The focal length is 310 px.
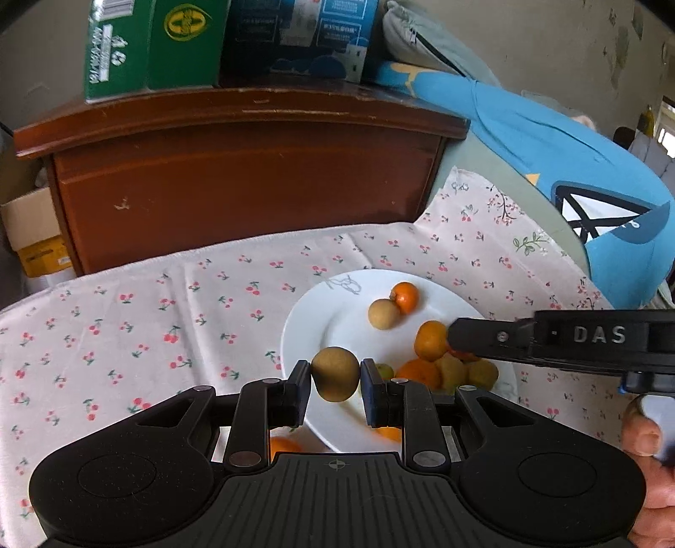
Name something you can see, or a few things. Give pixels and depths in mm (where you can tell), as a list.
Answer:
- brown-green round fruit [335,372]: 142 mm
- white plate [307,320]: 252 mm
- brown wooden cabinet [252,177]: 281 mm
- cardboard box [30,227]
- cherry-print cloth [168,316]: 238 mm
- tan round fruit [383,314]: 259 mm

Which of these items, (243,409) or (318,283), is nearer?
(243,409)

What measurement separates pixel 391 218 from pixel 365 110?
17.1 cm

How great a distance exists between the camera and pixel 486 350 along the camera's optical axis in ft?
0.478

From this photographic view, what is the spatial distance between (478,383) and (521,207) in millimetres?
215

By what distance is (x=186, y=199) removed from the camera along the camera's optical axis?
10.26 inches

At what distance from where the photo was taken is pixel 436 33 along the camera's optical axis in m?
0.327

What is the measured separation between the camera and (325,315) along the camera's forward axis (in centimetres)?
26.3

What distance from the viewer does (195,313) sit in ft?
0.811

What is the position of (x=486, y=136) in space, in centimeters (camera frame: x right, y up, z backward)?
(18.3, 19.2, -32.6)

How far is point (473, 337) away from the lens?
0.505ft

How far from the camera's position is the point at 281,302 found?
10.86 inches

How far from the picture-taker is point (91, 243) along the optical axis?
0.231 metres

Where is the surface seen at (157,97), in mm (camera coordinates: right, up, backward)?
(-136, 145, -173)

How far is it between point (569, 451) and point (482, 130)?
38.7 centimetres

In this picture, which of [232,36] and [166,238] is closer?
[166,238]

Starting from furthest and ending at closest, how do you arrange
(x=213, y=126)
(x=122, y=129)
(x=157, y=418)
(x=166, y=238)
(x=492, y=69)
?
(x=492, y=69) → (x=166, y=238) → (x=213, y=126) → (x=122, y=129) → (x=157, y=418)

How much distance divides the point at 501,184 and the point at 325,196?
21.1 cm
